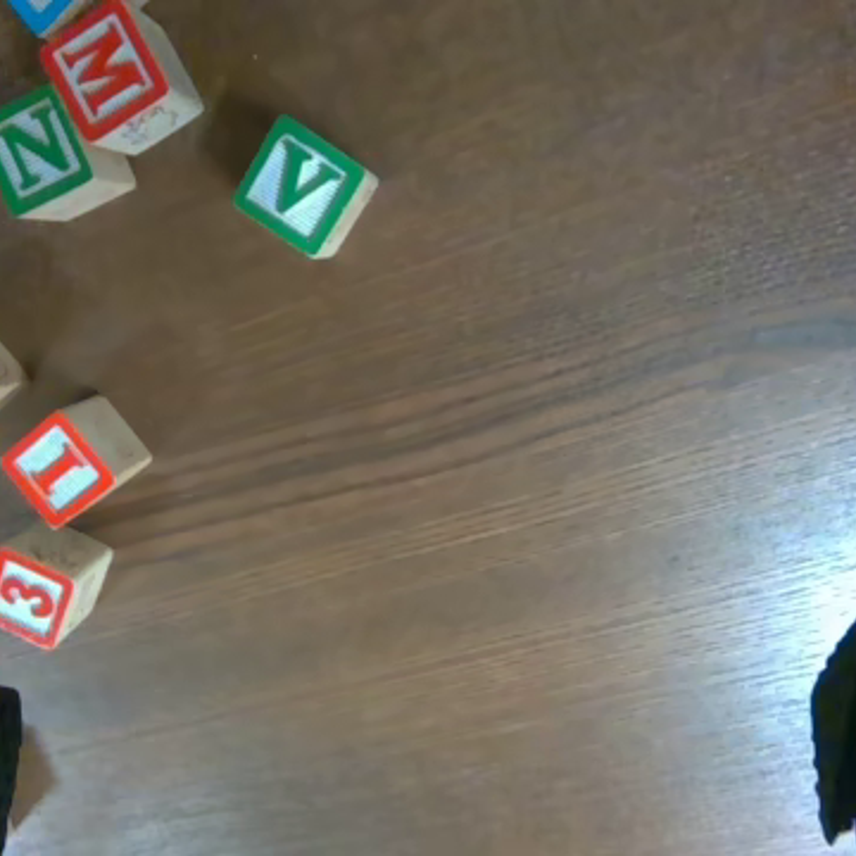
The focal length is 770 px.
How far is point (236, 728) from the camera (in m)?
0.303
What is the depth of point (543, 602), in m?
0.275
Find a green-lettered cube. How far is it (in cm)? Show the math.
Position in the image: (305, 189)
Endpoints: (257, 159), (352, 222)
Size in pixels = sqrt((352 - 257)^2 + (222 - 159)^2) = 114 px
True size: about 3.3 cm
Depth = focal length * true size / size in pixels = 770 * 3.3 / 114 = 22.3 cm
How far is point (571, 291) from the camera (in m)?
0.251
